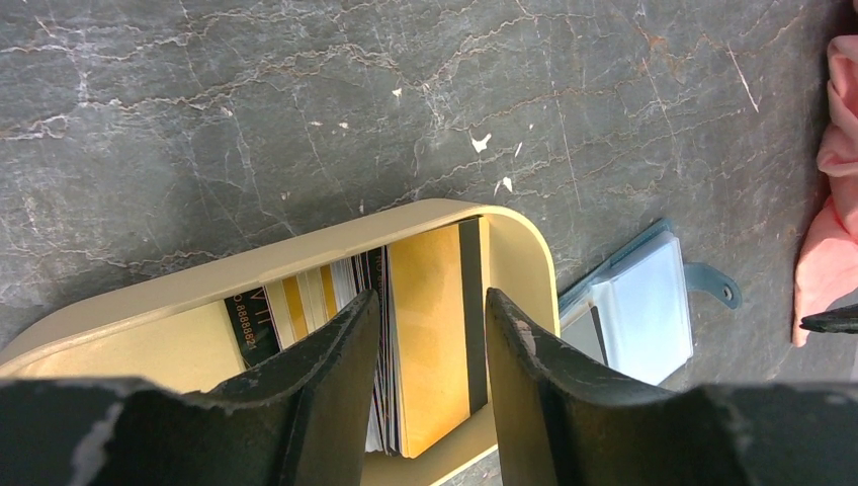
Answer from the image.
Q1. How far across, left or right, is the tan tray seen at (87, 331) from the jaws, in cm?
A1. Close to 8.2 cm left.

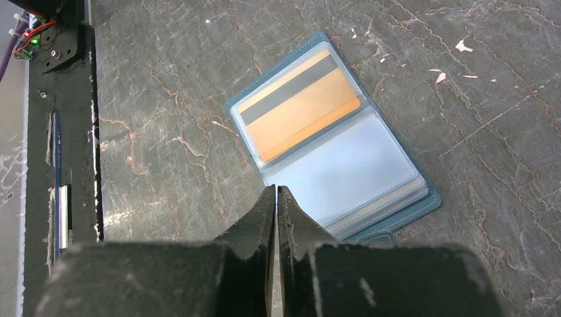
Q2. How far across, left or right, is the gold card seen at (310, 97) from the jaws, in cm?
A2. Close to 2.5 cm right.

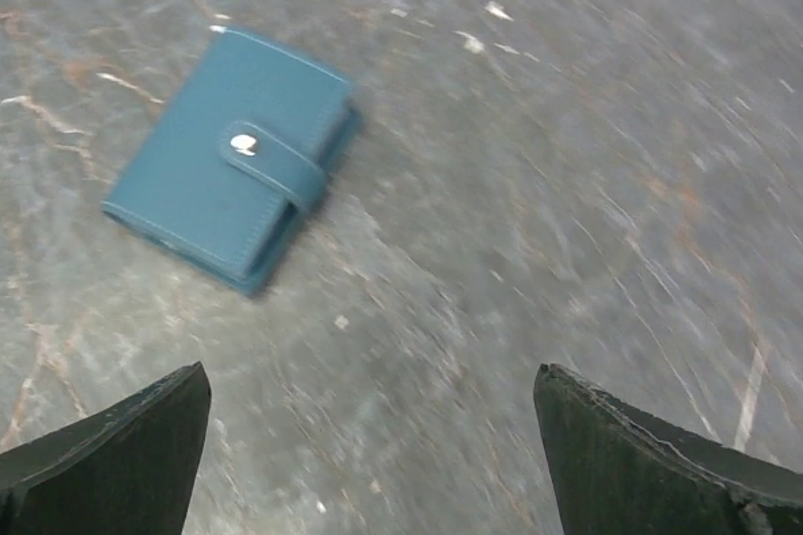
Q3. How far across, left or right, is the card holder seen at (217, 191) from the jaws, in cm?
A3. Close to 6.6 cm left.

